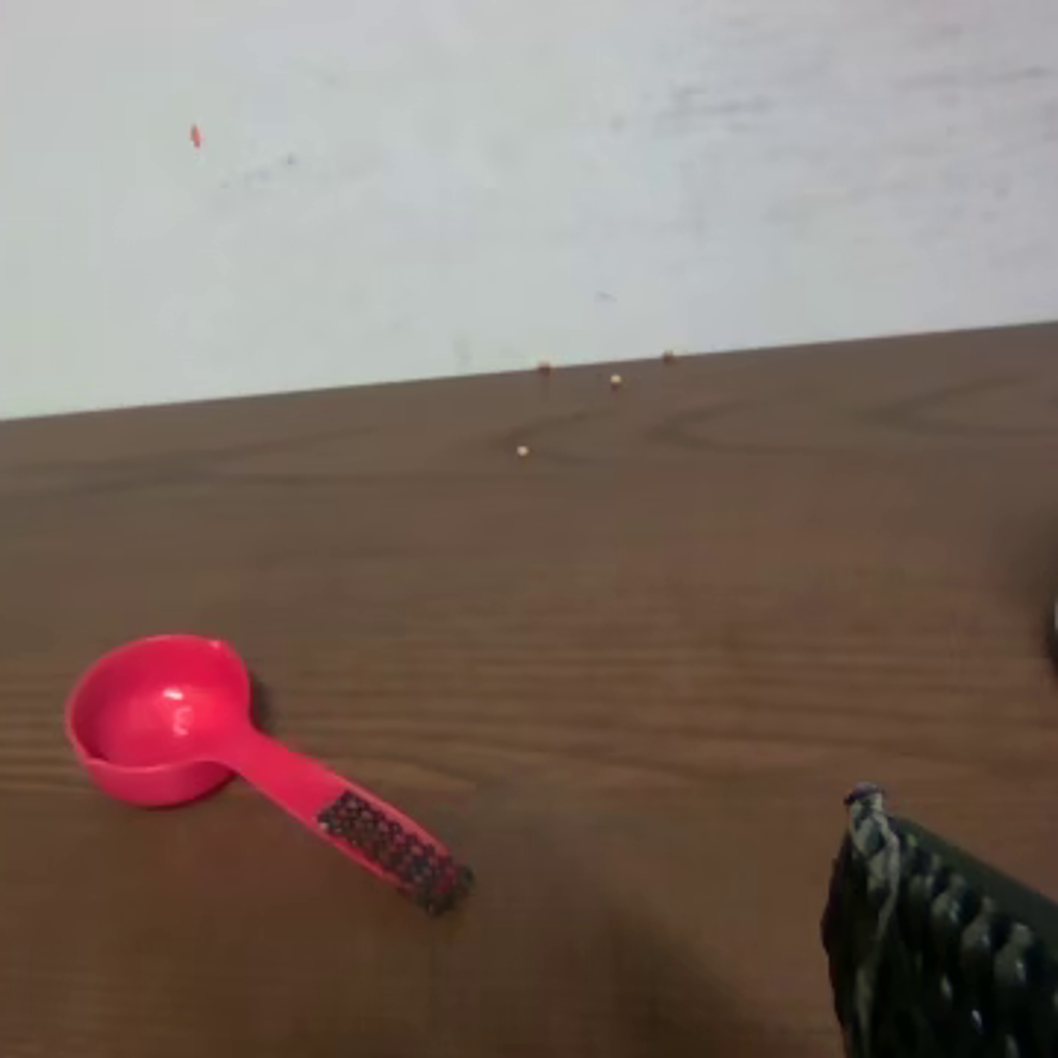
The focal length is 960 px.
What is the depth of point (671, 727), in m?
0.33
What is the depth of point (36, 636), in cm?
43.4
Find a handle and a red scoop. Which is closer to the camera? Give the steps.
Handle: pixel (365, 827), depth ≈ 29.3 cm
Red scoop: pixel (157, 718), depth ≈ 35.4 cm
Depths: 29.3 < 35.4
Closer to the camera: handle
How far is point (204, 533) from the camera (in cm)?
49.3
